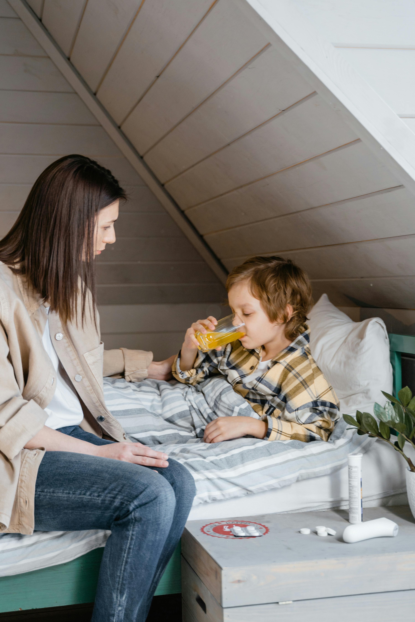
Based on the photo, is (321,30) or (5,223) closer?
(321,30)

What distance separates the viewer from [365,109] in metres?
1.10

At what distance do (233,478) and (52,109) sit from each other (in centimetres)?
178

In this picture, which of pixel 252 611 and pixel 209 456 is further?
pixel 209 456

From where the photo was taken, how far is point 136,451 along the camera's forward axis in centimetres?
113

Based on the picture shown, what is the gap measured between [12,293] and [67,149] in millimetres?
1429

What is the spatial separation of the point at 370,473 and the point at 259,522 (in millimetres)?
322

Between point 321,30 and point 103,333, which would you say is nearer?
point 321,30

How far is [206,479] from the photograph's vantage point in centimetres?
122

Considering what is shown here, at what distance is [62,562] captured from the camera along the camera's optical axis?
111 cm

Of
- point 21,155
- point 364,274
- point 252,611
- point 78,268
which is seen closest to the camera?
point 252,611

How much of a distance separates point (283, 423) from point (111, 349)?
0.95 meters

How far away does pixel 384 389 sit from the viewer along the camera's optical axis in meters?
1.66

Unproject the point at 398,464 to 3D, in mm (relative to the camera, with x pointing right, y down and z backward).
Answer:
(494, 399, -1363)

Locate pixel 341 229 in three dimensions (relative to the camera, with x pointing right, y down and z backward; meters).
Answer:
(0.43, -0.26, -1.67)

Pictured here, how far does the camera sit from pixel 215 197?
2096mm

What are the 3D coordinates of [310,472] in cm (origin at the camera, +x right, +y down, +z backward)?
(25, 39, -128)

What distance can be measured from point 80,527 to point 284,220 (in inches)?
49.4

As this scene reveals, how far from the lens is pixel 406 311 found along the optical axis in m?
1.82

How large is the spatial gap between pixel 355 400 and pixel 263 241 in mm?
819

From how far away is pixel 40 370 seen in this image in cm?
110

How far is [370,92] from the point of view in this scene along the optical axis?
1.09m

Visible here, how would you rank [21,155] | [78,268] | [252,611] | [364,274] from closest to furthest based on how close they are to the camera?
[252,611], [78,268], [364,274], [21,155]
